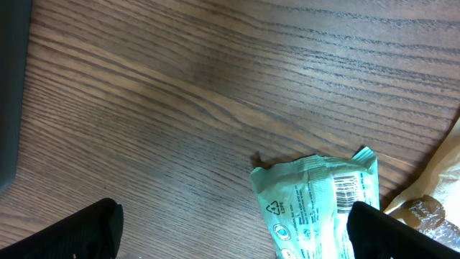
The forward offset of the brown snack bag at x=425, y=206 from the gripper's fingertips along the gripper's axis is 3.7 centimetres.
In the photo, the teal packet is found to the right of the gripper.
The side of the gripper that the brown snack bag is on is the right.
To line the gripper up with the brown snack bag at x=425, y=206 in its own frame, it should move 12.1 centimetres to the right and 3.3 centimetres down.
